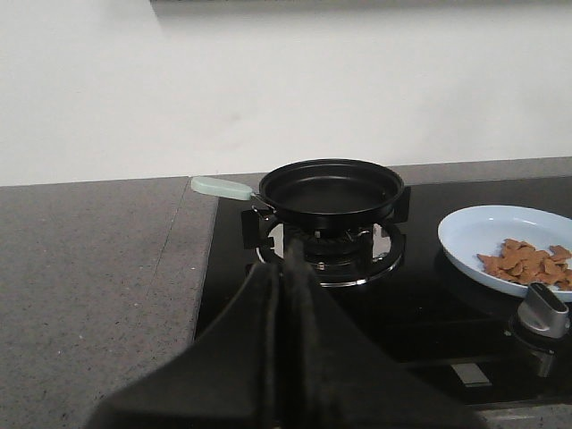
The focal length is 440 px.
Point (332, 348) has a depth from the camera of 3.0 inches.
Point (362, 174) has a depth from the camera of 21.8 inches.
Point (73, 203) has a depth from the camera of 27.1 inches.
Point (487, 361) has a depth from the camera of 14.5 inches.
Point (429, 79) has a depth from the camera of 29.0 inches.
